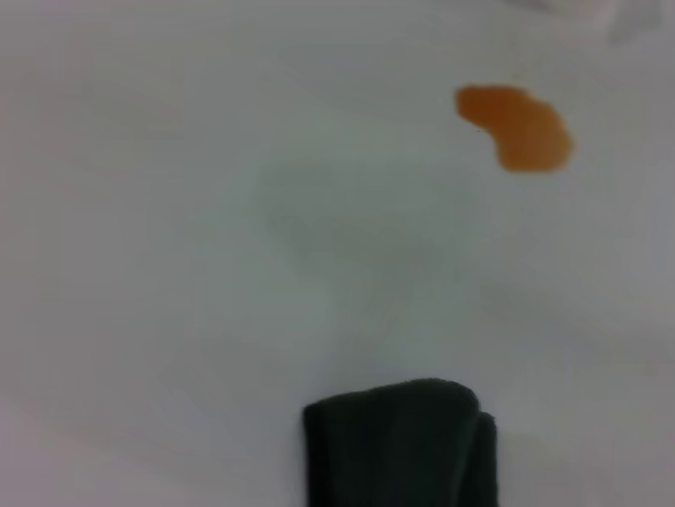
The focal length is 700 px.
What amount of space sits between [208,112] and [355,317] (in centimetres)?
13.7

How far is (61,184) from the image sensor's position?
0.328 metres

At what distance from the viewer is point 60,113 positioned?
35.3 cm

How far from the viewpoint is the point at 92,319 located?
0.290 meters

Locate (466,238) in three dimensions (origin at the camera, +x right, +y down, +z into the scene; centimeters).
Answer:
(5.9, -0.7, 32.0)

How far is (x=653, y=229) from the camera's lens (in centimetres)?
32.8

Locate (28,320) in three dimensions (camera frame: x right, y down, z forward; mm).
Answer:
(-127, 28, 288)

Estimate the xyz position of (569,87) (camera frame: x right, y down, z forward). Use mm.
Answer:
(122, -88, 378)

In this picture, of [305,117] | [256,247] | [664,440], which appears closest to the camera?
[664,440]

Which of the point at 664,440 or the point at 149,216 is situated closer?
the point at 664,440

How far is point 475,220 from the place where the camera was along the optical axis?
32.6 centimetres

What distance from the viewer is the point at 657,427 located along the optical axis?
275 millimetres

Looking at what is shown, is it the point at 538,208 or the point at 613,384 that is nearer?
the point at 613,384

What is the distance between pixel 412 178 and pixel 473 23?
12.1cm

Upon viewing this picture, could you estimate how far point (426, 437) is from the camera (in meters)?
0.243

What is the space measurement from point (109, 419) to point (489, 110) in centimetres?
23.7

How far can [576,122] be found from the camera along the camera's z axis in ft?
1.191

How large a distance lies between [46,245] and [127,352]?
67mm

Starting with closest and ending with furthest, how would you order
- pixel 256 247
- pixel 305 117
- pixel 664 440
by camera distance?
pixel 664 440, pixel 256 247, pixel 305 117

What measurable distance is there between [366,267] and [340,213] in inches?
1.24

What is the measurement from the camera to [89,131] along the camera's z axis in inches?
13.66

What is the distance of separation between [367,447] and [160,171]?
0.169 m

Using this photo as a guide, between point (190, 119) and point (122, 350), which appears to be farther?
point (190, 119)
